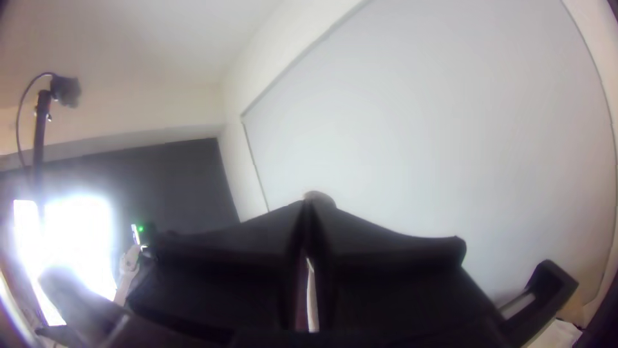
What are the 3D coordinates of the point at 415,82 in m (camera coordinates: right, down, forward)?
(0.370, -0.230, 0.688)

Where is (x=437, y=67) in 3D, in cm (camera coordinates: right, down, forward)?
(43.0, -26.9, 62.1)

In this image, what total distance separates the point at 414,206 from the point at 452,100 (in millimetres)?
404

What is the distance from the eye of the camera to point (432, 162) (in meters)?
0.678

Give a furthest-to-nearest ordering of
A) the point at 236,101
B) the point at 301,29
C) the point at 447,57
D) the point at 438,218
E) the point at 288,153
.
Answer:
the point at 236,101 > the point at 288,153 > the point at 301,29 > the point at 438,218 > the point at 447,57

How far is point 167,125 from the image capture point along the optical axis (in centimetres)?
140.7

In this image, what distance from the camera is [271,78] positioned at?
125.3cm

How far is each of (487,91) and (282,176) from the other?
1.128 meters

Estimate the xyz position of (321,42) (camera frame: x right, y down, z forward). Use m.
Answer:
(0.056, -0.495, 0.961)

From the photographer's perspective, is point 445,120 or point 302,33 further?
point 302,33

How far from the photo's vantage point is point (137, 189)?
1.360m

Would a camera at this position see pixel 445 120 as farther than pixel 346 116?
No

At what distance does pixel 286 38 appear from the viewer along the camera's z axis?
3.680 ft

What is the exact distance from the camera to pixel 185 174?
169.3cm

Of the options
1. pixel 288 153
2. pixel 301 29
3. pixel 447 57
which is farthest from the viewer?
pixel 288 153

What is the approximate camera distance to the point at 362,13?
0.783 meters

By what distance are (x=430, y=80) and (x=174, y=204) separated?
1.915 m

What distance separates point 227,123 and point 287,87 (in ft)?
2.724

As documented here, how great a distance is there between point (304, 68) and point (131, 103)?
4.281 feet

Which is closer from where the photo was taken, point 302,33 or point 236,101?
point 302,33

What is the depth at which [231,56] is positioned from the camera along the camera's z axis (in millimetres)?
1474

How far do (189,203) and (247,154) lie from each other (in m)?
0.713

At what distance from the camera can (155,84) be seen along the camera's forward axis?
1.365 metres
